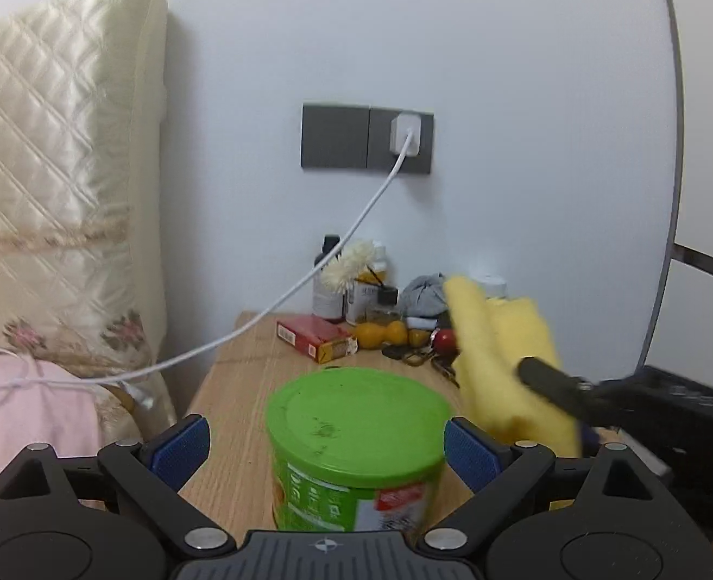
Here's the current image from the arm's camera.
<question>What distance is point [325, 88] from the camera at?
Options: 0.476 metres | 0.781 metres</question>
<answer>0.476 metres</answer>
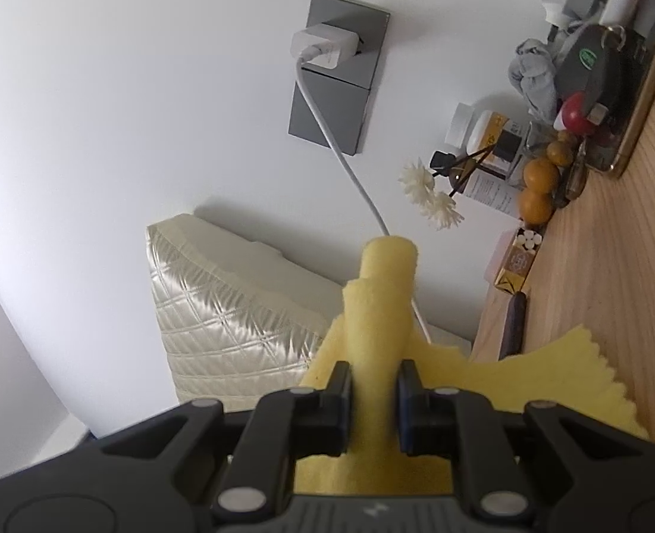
<question>What distance is point [588, 251] from the camera at?
Options: 0.202 metres | 0.402 metres | 0.101 metres | 0.803 metres</question>
<answer>0.202 metres</answer>
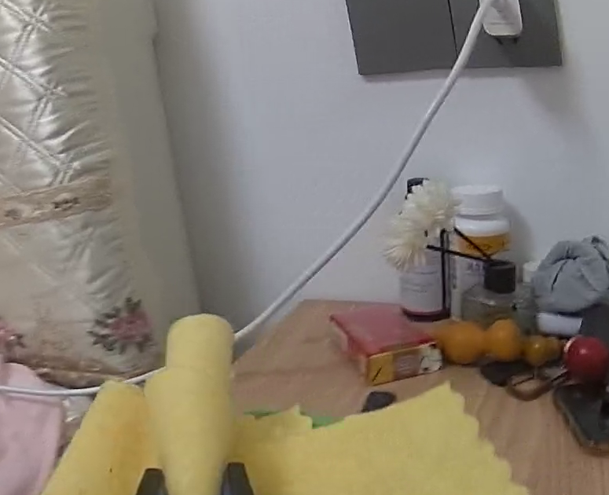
<question>What distance is point [3, 104] from the camera at?
Options: 1.220 metres | 0.453 metres | 0.744 metres</question>
<answer>0.453 metres</answer>
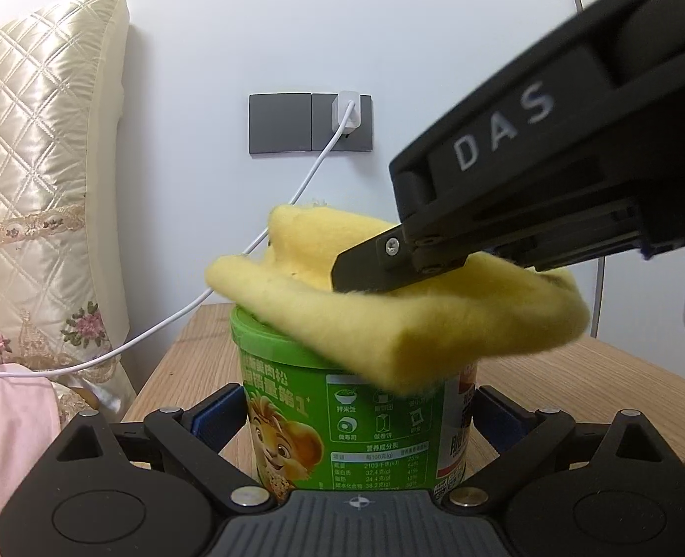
<question>What distance is point [357, 413] from the camera at?
Options: 0.051 metres | 0.094 metres</question>
<answer>0.094 metres</answer>
